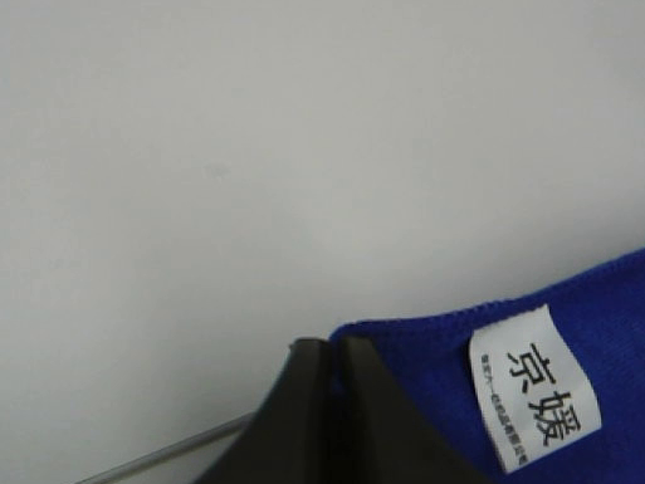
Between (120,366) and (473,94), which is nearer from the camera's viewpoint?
(120,366)

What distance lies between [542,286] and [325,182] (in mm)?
93

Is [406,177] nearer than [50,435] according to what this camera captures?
No

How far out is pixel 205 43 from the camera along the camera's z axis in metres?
0.30

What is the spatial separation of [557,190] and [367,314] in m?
0.10

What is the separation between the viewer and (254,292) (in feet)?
0.74

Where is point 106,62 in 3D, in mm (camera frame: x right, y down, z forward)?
(-100, -84, 289)

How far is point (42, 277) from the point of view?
22.5 cm

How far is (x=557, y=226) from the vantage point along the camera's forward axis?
24.5 cm

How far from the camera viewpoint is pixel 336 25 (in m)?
0.31

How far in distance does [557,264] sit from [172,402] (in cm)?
14.7

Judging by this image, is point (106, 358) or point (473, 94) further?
point (473, 94)

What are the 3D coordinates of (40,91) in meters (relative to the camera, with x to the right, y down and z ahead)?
(-0.125, -0.067, 0.277)

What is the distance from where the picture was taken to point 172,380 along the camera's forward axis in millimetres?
204

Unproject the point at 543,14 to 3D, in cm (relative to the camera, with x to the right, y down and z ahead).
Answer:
(11.7, -12.0, 32.5)

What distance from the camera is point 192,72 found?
28.9cm

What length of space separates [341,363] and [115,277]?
14.4cm

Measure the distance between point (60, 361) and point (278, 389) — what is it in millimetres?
137

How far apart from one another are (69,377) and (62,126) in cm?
11.6

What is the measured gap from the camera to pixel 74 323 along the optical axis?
215 mm

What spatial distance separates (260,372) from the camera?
0.21 meters
